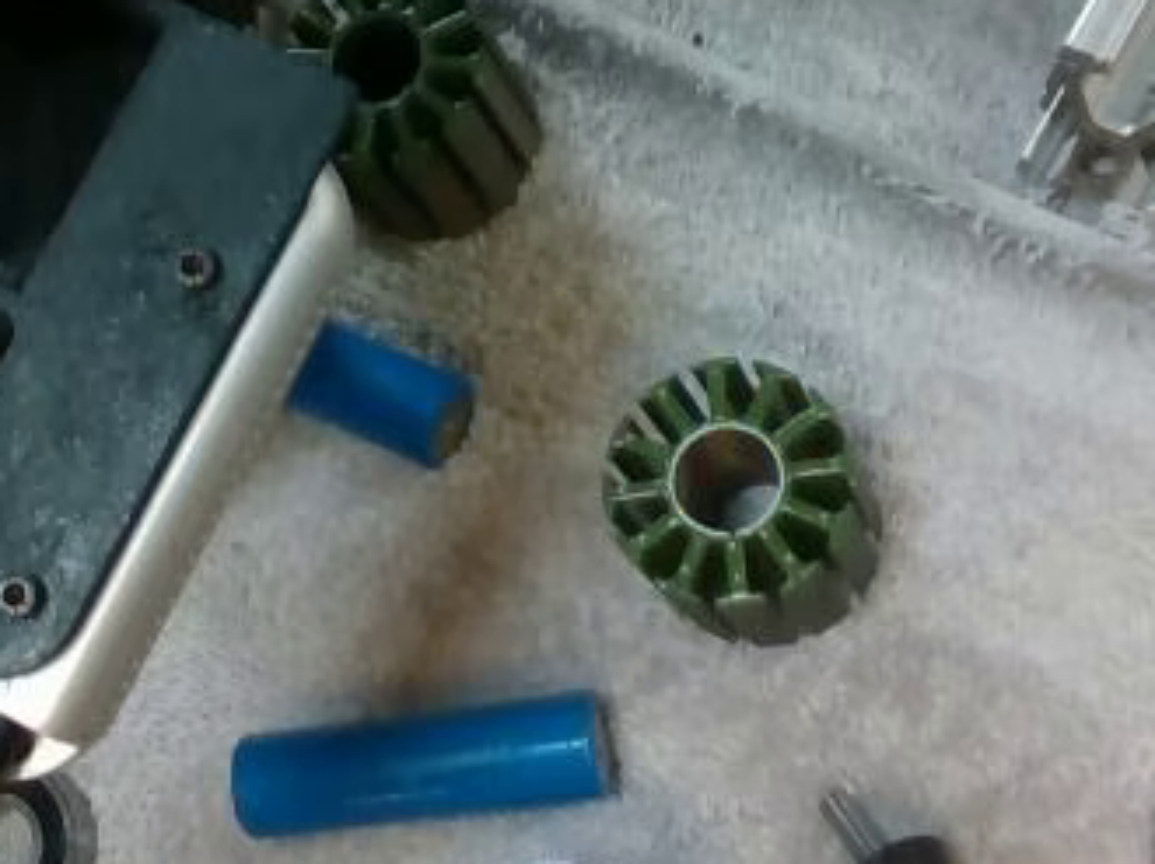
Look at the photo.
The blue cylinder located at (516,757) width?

16 mm

